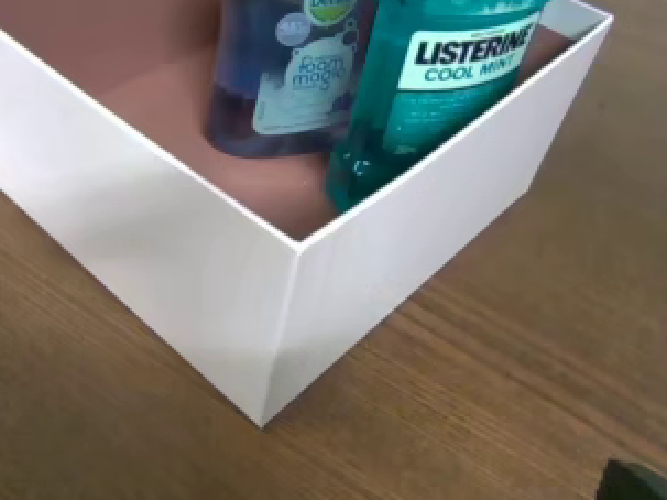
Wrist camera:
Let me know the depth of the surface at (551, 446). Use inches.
10.6

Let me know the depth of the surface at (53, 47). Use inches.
12.4

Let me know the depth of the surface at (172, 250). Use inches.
8.7

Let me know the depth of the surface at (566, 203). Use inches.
14.4

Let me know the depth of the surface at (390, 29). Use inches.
10.3

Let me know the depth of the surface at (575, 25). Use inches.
12.0

